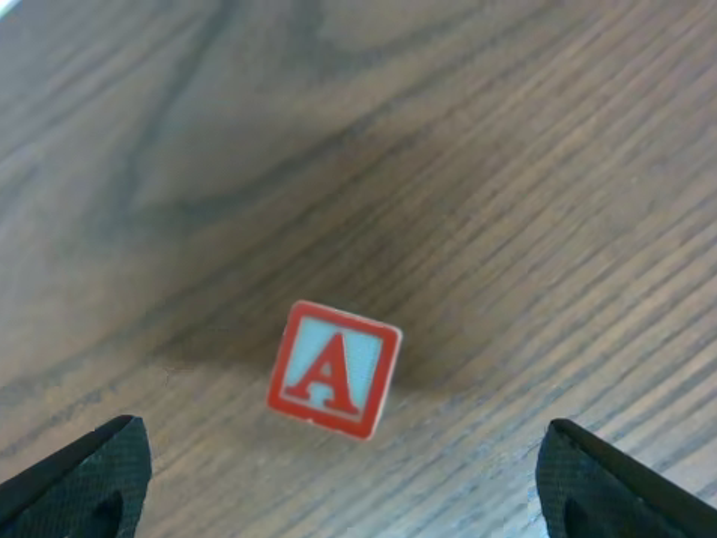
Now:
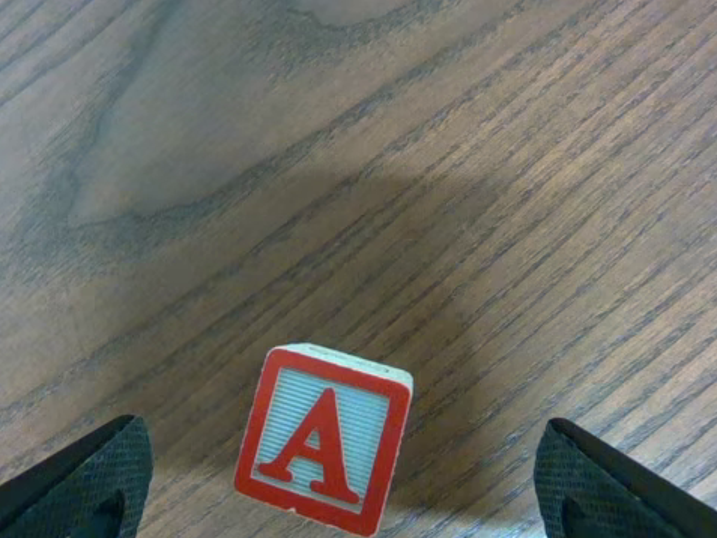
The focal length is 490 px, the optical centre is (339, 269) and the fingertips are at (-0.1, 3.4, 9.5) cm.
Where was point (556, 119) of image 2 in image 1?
[520, 133]
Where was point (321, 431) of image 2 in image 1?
[331, 363]
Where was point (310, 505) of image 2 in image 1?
[323, 416]
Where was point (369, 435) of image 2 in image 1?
[367, 366]
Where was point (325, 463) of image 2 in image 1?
[334, 386]
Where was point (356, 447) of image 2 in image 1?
[358, 375]
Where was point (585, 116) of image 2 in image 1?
[542, 131]
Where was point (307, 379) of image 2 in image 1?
[322, 325]
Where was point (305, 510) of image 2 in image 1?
[319, 420]
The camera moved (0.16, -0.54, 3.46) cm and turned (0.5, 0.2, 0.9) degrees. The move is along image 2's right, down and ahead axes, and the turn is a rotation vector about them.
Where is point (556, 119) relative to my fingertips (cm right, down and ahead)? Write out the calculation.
Same point in image 1: (520, 133)
Lens distortion: small
Corrected for the turn = (520, 133) rotated by (-0.5, -0.2, -0.9) degrees = (516, 135)
Disparity in x = 516 - 556 = -40 px
Pixels from centre = 516 - 339 = 177 px
Depth = (focal length * move right - pixels from centre * move ahead) / disparity = (490 * 0.16 - 177 * 3.46) / (-40) = (78.4 - 612.42) / (-40) = -534.02 / (-40) = 13.4 cm
Right of the camera = (x - centre x) * depth / focal length = (556 - 339) * 13.4 / 490 = 5.9 cm
Down from the camera = (y - centre y) * depth / focal length = (119 - 269) * 13.4 / 490 = -4.1 cm
Offset = (right, down, depth) - fingertips = (5.9, -4.1, 13.4) - (-0.1, 3.4, 9.5) = (6.0, -7.5, 3.9) cm
Would closing now pinch that exact spot? no
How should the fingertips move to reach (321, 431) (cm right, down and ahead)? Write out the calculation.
Same point in image 1: (331, 363)
Lens distortion: small
Corrected for the turn = (331, 363) rotated by (-0.5, -0.2, -0.9) degrees = (331, 368)
Disparity in y = 368 - 431 = -63 px
Pixels from centre = 368 - 269 = 99 px
Depth = (focal length * move down - pixels from centre * move ahead) / disparity = (490 * (-0.54) - 99 * 3.46) / (-63) = (-264.6 - 342.54) / (-63) = -607.14 / (-63) = 9.6 cm
Right of the camera = (x - centre x) * depth / focal length = (321 - 339) * 9.6 / 490 = -0.4 cm
Down from the camera = (y - centre y) * depth / focal length = (431 - 269) * 9.6 / 490 = 3.2 cm
Offset = (right, down, depth) - fingertips = (-0.4, 3.2, 9.6) - (-0.1, 3.4, 9.5) = (-0.3, -0.2, 0.1) cm
Would closing now pinch that exact spot? yes
